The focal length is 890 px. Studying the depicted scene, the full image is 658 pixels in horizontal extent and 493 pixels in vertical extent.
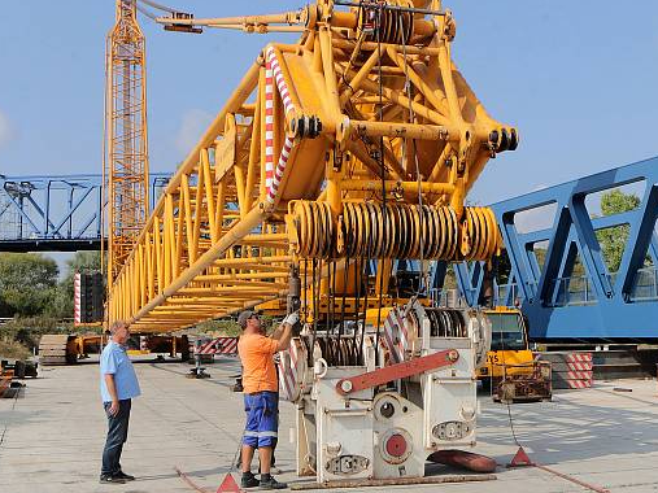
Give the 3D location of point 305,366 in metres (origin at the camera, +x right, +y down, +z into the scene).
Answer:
(-0.24, 1.22, 9.10)

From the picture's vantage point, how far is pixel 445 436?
358 inches

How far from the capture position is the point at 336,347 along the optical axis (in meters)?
9.32

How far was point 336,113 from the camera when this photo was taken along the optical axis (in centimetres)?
935

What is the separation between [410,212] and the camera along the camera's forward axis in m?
9.59

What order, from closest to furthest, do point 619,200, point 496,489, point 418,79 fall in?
point 496,489, point 418,79, point 619,200

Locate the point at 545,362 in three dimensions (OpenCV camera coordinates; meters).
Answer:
(4.52, 2.43, 19.16)

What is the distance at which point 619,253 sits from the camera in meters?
56.0

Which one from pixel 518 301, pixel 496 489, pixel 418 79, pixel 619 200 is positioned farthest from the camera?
pixel 619 200

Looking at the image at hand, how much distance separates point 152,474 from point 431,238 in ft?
13.1

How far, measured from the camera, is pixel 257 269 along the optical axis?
14981 millimetres

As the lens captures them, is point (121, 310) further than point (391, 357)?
Yes

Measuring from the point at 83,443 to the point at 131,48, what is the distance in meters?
35.2

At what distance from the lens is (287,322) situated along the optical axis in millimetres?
9149

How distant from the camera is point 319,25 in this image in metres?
10.2

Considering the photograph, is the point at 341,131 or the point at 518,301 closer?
the point at 341,131

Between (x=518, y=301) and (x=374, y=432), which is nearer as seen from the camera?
(x=374, y=432)

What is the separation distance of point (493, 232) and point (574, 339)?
21359 mm

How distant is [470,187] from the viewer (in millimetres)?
10271

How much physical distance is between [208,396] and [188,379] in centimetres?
679

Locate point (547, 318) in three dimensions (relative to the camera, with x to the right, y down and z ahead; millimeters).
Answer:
(7037, 2325, 29608)

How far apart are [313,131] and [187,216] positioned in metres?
6.87

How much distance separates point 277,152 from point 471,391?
3409mm
